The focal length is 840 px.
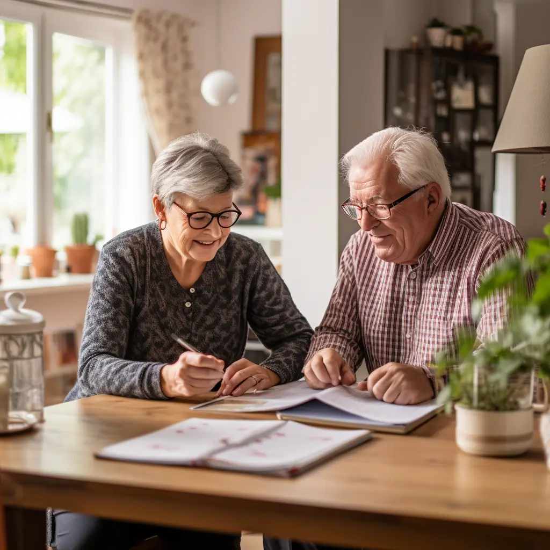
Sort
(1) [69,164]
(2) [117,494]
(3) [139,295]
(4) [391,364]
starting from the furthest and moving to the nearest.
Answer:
(1) [69,164]
(3) [139,295]
(4) [391,364]
(2) [117,494]

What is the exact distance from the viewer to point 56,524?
1.72 metres

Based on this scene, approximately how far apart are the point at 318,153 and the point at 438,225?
1.03m

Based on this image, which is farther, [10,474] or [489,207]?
[489,207]

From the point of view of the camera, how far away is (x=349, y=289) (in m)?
2.17

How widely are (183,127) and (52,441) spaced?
4623mm

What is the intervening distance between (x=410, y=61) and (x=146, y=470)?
490cm

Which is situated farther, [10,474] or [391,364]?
[391,364]

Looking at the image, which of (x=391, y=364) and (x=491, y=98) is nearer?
(x=391, y=364)

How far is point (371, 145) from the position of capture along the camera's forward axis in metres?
2.03

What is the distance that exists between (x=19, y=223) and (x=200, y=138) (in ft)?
10.7

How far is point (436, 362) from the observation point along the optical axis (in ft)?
3.95

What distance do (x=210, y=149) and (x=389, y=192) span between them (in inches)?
17.6

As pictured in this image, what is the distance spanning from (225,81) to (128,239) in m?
3.20

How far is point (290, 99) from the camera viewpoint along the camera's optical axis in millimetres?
3074

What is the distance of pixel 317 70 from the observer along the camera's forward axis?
9.86 ft

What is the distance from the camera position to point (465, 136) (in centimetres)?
587

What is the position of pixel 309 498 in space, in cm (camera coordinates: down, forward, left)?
(29, 109, -4)

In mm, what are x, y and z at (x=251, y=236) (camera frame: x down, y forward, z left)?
(-276, 5980, 165)

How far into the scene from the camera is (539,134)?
7.55 feet

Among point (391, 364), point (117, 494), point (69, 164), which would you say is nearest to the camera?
point (117, 494)

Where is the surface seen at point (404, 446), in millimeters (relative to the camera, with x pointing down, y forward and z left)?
(275, 1359, -208)

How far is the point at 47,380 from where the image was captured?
483cm
